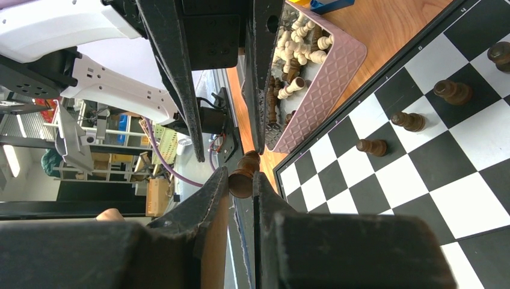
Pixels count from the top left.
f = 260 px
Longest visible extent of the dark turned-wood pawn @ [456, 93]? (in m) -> 0.028
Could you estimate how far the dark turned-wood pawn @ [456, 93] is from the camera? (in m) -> 0.178
